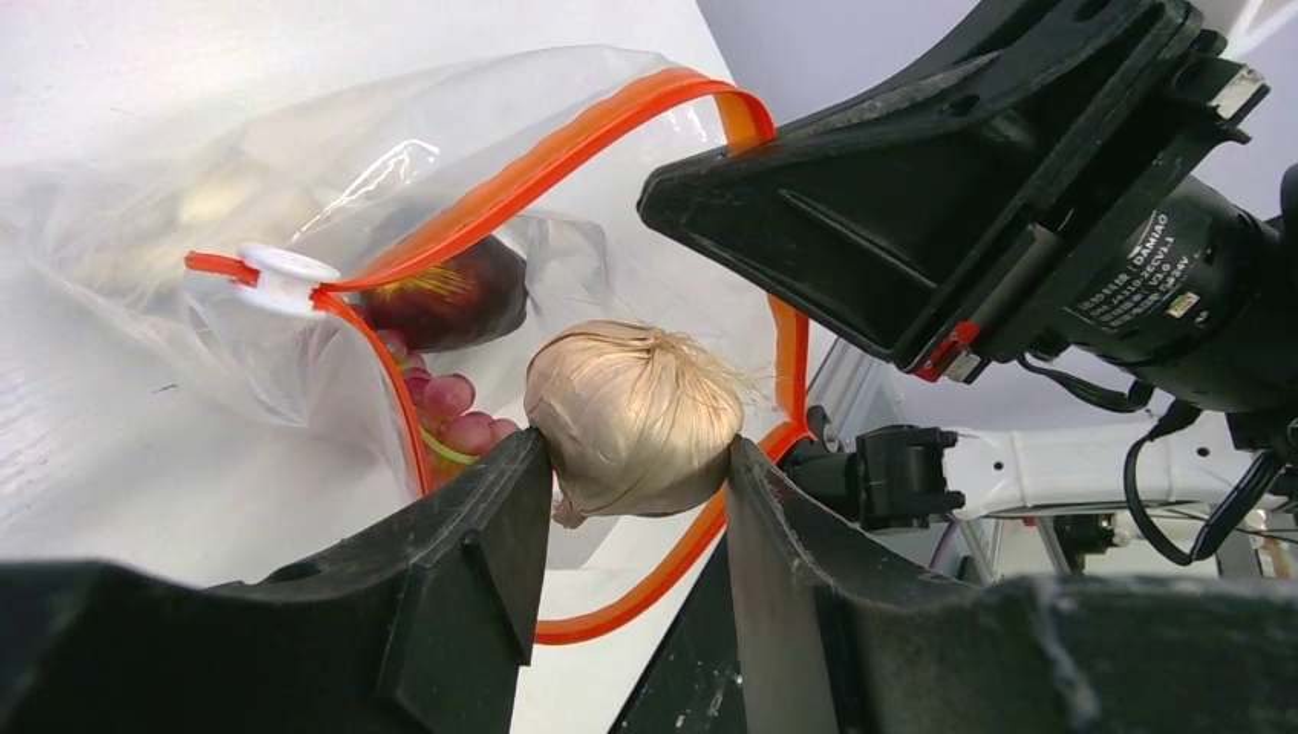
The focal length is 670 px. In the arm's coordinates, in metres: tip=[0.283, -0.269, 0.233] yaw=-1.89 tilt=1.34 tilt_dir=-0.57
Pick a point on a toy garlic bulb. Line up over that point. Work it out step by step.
Toy garlic bulb: at (635, 410)
Where the gripper would land: (280, 524)
Offset right in the image ≈ -0.015 m (measured in the arm's xy plane; from this camera angle, the point appears right of the landing spot)
Offset up in the image ≈ 0.003 m
Image right, in the arm's axes = (cos(yaw), sin(yaw)) = (cos(-1.89), sin(-1.89)) = (-0.314, -0.949)
Image up, in the arm's axes = (-sin(yaw), cos(yaw)) = (0.949, -0.314)
Move = offset right × image right + offset up × image up = -0.015 × (-0.314, -0.949) + 0.003 × (0.949, -0.314) = (0.008, 0.013) m
New position = tip + move = (0.283, -0.269) + (0.008, 0.013) = (0.291, -0.256) m
Distance to move = √(0.008² + 0.013²) = 0.015 m
Lined up before the move (within 0.02 m)? 0.015 < 0.02, so yes
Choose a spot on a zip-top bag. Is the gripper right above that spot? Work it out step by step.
Zip-top bag: at (146, 230)
Where the gripper would land: (280, 524)
Offset right in the image ≈ -0.076 m
Offset up in the image ≈ 0.116 m
Image right, in the arm's axes = (cos(yaw), sin(yaw)) = (cos(-1.89), sin(-1.89)) = (-0.314, -0.949)
Image up, in the arm's axes = (-sin(yaw), cos(yaw)) = (0.949, -0.314)
Move = offset right × image right + offset up × image up = -0.076 × (-0.314, -0.949) + 0.116 × (0.949, -0.314) = (0.134, 0.036) m
New position = tip + move = (0.283, -0.269) + (0.134, 0.036) = (0.417, -0.233) m
Distance to move = √(0.134² + 0.036²) = 0.139 m
Lined up (within 0.02 m)? 0.139 ≥ 0.02, so no
